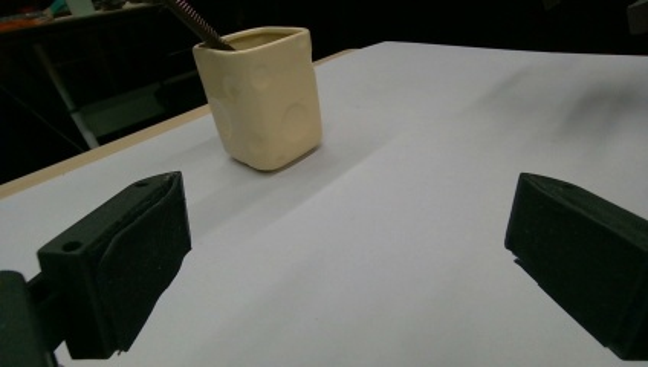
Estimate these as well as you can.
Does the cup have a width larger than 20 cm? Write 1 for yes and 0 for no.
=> 0
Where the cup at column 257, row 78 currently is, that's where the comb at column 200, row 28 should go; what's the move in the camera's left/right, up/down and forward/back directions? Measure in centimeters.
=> right 4.3 cm, down 3.8 cm, forward 0.2 cm
